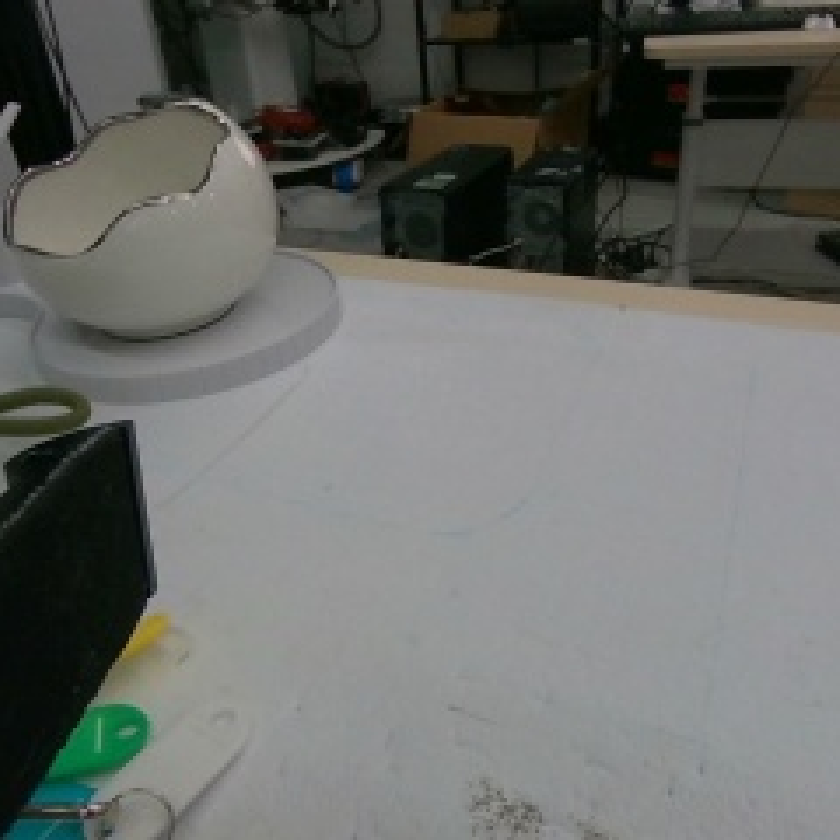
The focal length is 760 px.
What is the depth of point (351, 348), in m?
0.395
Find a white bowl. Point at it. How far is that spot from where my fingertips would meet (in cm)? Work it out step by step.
Where the fingertips would meet: pixel (486, 463), depth ≈ 11.2 cm
White bowl: pixel (141, 222), depth ≈ 33.1 cm
Forward = object depth - fingertip depth = 33.1 - 11.2 = 21.9 cm
Right of the fingertips ≈ -13.3 cm
Down from the fingertips ≈ -9.2 cm
Total distance = sqrt(forward^2 + right^2 + down^2) = sqrt(21.9^2 + (-13.3)^2 + (-9.2)^2) = 27.2 cm
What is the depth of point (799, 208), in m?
2.222
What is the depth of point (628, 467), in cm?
29.5
